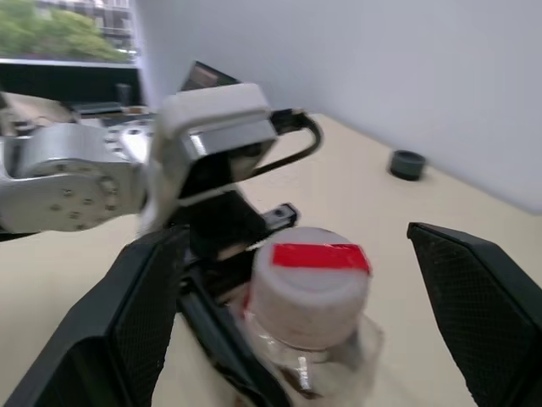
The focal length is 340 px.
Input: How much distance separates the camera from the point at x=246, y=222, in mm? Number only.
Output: 189
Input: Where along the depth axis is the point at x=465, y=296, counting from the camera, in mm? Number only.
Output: 75
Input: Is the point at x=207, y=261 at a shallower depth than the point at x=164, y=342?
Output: no
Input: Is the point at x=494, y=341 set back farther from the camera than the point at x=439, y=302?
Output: no
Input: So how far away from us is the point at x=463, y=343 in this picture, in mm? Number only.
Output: 76
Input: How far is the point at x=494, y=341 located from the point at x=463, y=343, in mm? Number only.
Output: 11
